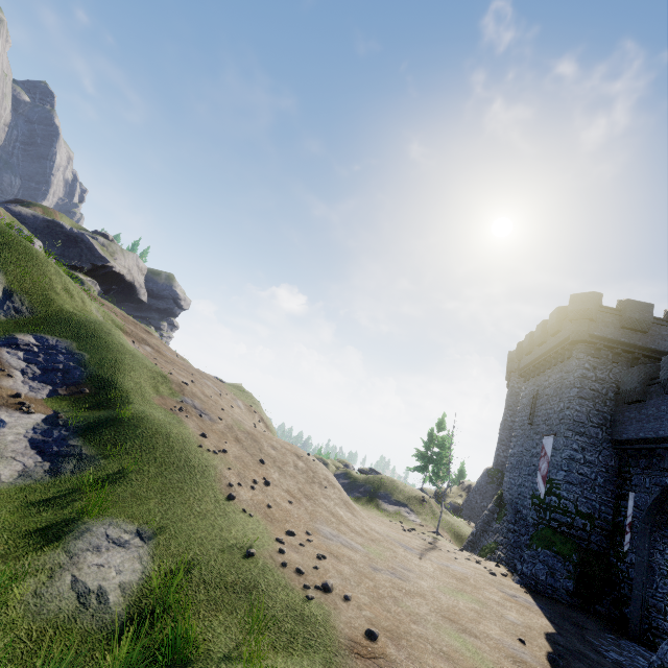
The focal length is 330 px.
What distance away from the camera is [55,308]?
19.8m

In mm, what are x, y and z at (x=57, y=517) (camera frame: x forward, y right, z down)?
(7879, -6512, 4321)

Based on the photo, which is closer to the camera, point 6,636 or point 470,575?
point 6,636

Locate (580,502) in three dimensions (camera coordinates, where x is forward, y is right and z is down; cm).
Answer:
(1820, 1345, 919)

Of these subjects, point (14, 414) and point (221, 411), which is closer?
point (14, 414)

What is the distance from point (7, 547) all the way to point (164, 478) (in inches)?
167

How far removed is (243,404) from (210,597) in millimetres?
19801

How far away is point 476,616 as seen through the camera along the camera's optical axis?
34.2 ft

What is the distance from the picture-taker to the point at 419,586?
11164 millimetres

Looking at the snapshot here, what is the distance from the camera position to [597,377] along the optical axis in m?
20.1

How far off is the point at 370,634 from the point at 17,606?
6570 mm

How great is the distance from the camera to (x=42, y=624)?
566cm

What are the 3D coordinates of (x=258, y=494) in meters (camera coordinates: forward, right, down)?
(12.81, -2.90, 6.15)

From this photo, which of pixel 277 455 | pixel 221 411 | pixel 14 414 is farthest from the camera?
pixel 221 411

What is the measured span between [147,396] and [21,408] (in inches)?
188

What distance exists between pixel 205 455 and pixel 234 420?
6441mm

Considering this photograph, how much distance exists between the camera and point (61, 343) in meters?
16.8

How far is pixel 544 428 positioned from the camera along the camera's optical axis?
22547 millimetres

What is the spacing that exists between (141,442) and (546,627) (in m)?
15.5

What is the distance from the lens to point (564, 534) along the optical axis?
17.8m

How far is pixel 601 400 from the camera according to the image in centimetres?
1969

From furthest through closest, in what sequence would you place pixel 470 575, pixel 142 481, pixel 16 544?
pixel 470 575, pixel 142 481, pixel 16 544

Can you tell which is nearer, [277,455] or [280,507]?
[280,507]
